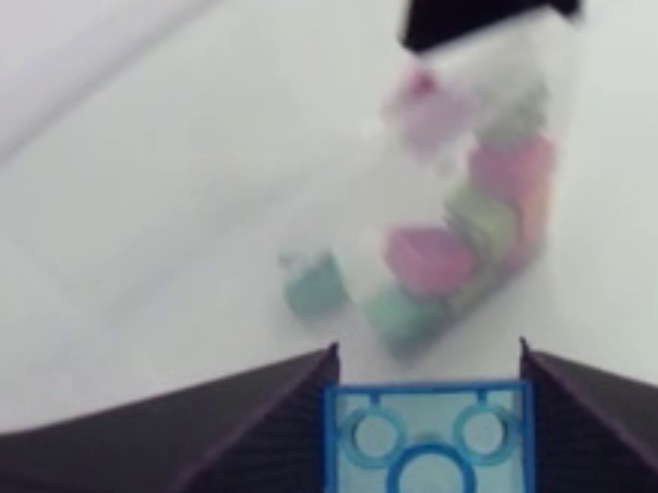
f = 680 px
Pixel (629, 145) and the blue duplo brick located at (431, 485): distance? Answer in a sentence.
Pixel (629, 145) and the blue duplo brick located at (431, 485) sit about 35.8 centimeters from each other.
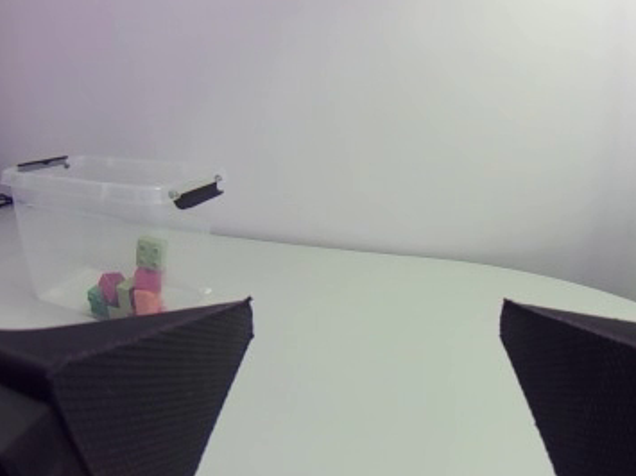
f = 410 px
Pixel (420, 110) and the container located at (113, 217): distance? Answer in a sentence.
Pixel (420, 110) and the container located at (113, 217) sit about 57.3 centimeters from each other.
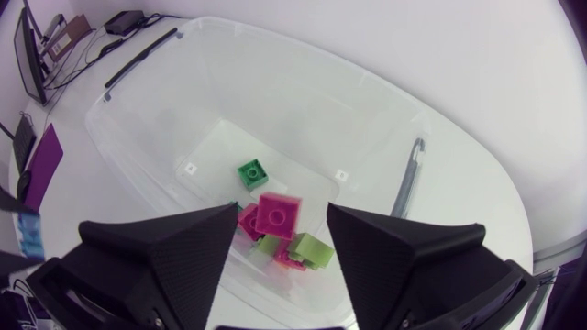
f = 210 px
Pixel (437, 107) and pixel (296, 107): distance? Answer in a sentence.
Pixel (437, 107) and pixel (296, 107) sit about 39.3 centimeters from each other.
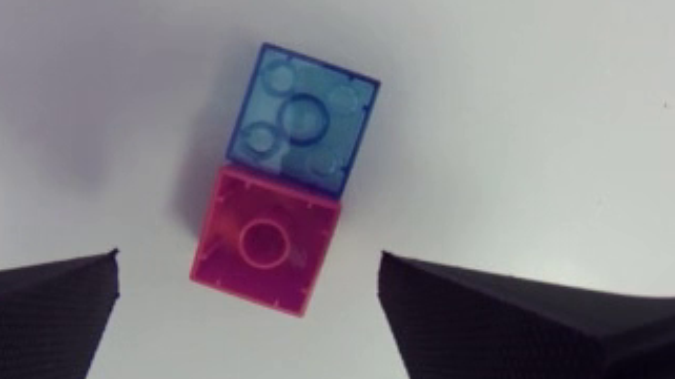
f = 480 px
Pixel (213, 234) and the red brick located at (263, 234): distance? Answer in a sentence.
Pixel (213, 234) and the red brick located at (263, 234) sit about 1.3 centimeters from each other.
